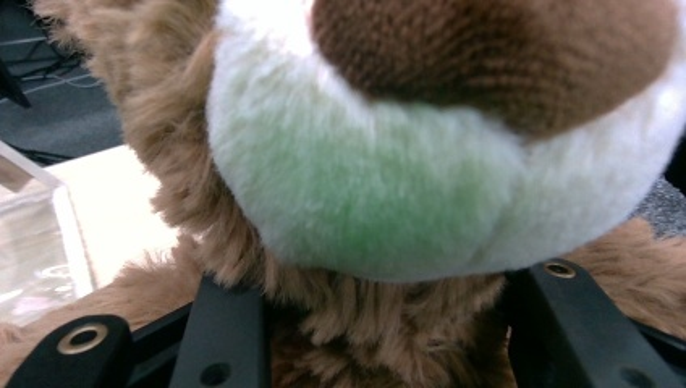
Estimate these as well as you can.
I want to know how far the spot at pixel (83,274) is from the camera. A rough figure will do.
Maybe 0.27 m.
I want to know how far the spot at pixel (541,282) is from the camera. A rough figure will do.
Maybe 0.07 m.
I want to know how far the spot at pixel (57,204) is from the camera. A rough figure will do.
Maybe 0.32 m.
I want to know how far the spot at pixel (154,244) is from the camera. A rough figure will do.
Maybe 0.30 m.
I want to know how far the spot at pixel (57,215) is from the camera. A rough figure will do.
Maybe 0.31 m.
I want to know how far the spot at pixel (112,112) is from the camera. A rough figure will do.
Maybe 1.51 m.
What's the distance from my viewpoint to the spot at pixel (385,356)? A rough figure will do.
0.07 m or so.
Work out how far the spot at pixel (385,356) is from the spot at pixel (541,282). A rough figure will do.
The distance is about 0.03 m.
